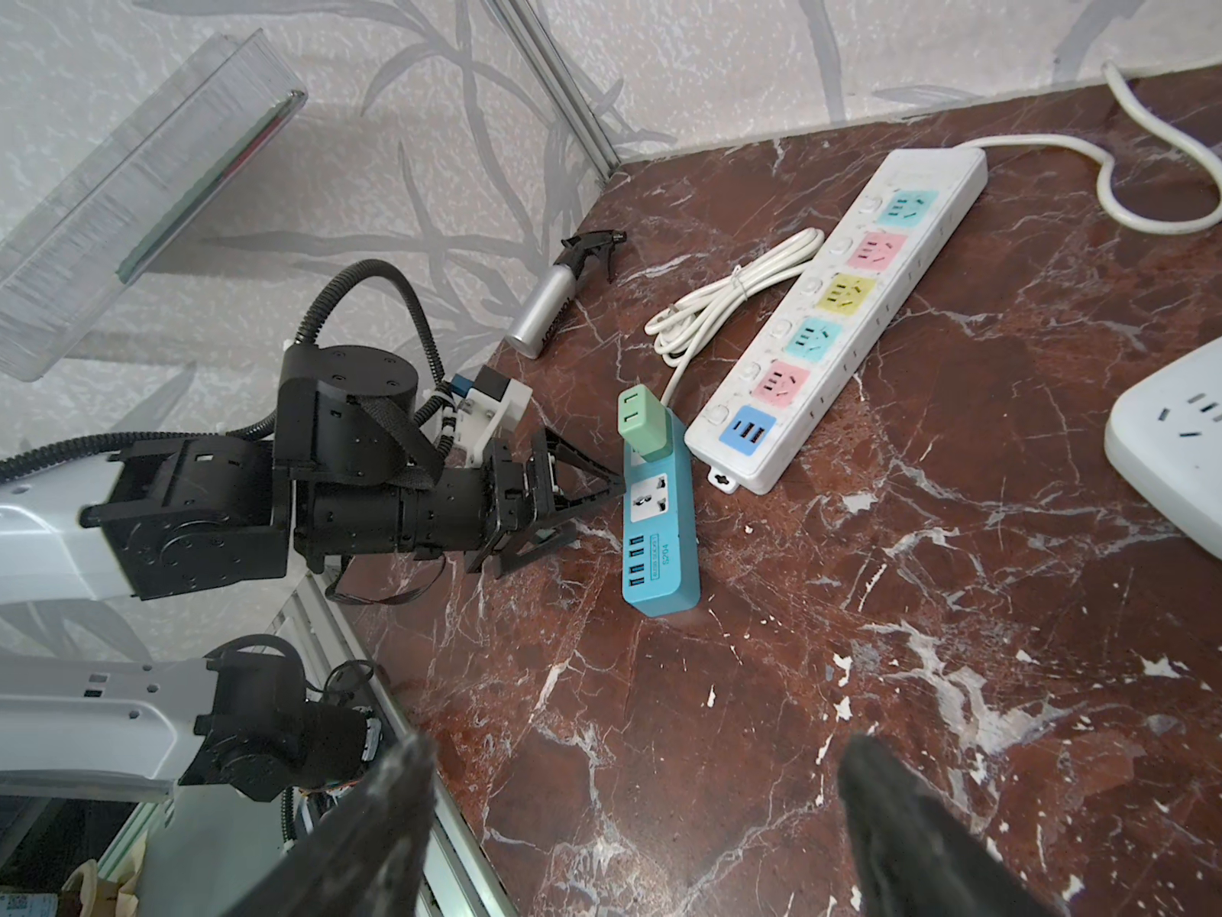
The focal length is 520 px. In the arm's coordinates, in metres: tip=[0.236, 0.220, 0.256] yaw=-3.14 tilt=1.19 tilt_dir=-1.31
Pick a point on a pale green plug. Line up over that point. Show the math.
Pale green plug: pixel (641, 412)
Going straight down, the gripper lands at: (886, 831)
Offset right in the image ≈ -0.091 m
Offset up in the image ≈ 0.251 m
Image right, in the arm's axes = (cos(yaw), sin(yaw)) = (cos(-3.14), sin(-3.14)) = (-1.000, -0.002)
Image up, in the arm's axes = (-sin(yaw), cos(yaw)) = (0.002, -1.000)
Move = offset right * image right + offset up * image up = -0.091 * (-1.000, -0.002) + 0.251 * (0.002, -1.000) = (0.092, -0.251) m
Goal = tip + move = (0.236, 0.220) + (0.092, -0.251) = (0.328, -0.031) m
Distance to move = sqrt(0.092^2 + (-0.251)^2) = 0.267 m
Already lined up (within 0.02 m)? 0.267 >= 0.02, so no
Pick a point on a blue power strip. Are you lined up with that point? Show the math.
Blue power strip: pixel (661, 565)
Going straight down, the gripper lands at: (886, 831)
Offset right in the image ≈ -0.105 m
Offset up in the image ≈ 0.154 m
Image right, in the arm's axes = (cos(yaw), sin(yaw)) = (cos(-3.14), sin(-3.14)) = (-1.000, -0.002)
Image up, in the arm's axes = (-sin(yaw), cos(yaw)) = (0.002, -1.000)
Move = offset right * image right + offset up * image up = -0.105 * (-1.000, -0.002) + 0.154 * (0.002, -1.000) = (0.105, -0.154) m
Goal = tip + move = (0.236, 0.220) + (0.105, -0.154) = (0.341, 0.066) m
Distance to move = sqrt(0.105^2 + (-0.154)^2) = 0.186 m
Lined up (within 0.02 m)? 0.186 >= 0.02, so no
